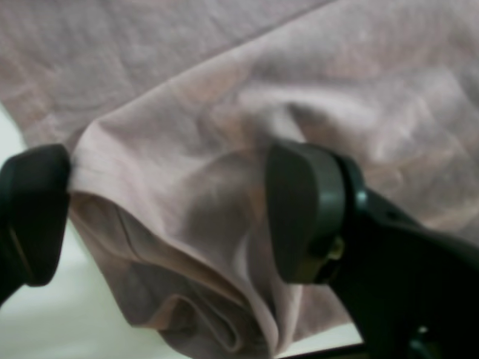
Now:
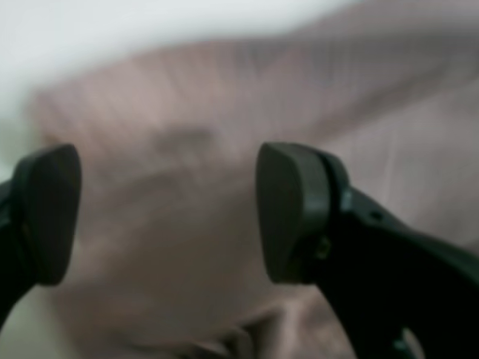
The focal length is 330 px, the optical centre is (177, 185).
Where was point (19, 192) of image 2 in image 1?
on the gripper
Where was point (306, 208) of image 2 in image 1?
on the gripper
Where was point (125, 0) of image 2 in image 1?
out of view
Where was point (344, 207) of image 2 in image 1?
on the gripper
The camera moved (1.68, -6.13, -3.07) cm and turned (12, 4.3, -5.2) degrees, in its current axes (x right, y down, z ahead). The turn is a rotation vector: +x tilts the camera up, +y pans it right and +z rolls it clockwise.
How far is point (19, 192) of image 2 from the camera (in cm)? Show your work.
Same point in image 1: it moves with the camera, so can't triangulate
Depth by eye ≈ 7.8 cm
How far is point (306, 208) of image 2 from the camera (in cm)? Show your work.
Same point in image 1: it moves with the camera, so can't triangulate
Depth by eye ≈ 7.5 cm
